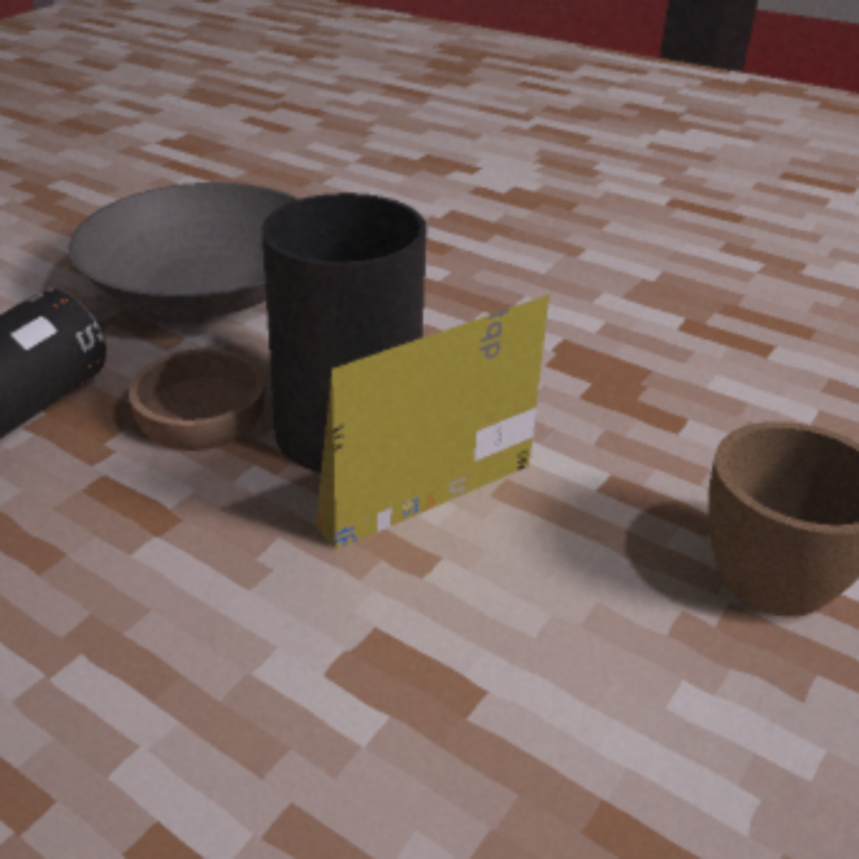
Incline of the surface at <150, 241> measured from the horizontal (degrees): 38
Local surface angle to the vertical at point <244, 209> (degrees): 38
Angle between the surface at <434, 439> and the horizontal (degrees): 90
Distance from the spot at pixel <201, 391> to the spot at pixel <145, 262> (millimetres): 153
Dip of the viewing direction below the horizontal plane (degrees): 37
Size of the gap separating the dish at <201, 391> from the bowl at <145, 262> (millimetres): 30
